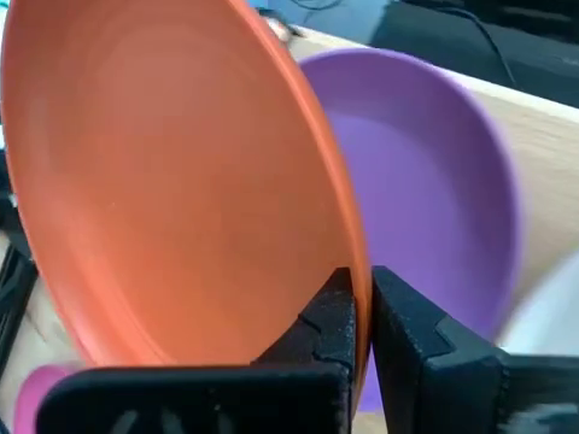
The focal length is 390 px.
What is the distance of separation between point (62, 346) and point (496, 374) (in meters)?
0.74

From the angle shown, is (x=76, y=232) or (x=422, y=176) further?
(x=422, y=176)

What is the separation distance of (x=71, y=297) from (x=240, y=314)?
0.09 m

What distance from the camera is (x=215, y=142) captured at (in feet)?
0.44

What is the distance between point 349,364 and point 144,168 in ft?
0.43

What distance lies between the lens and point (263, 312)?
139mm

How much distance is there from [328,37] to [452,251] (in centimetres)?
16.9

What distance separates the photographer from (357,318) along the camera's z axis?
8.1cm

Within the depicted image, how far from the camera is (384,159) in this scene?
8.96 inches

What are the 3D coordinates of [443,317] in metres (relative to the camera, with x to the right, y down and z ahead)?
(0.029, 0.019, 0.072)

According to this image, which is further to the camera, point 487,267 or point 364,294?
point 487,267

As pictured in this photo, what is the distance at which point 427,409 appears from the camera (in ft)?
0.19

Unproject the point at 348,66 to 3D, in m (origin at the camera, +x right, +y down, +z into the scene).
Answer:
(0.035, -0.089, 0.229)

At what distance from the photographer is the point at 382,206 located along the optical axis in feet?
0.74

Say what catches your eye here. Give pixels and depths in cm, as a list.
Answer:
- purple plate (438, 181): 20.9 cm

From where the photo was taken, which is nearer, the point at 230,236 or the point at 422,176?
the point at 230,236

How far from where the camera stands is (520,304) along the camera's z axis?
18.3 cm

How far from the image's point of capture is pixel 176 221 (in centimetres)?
16.1
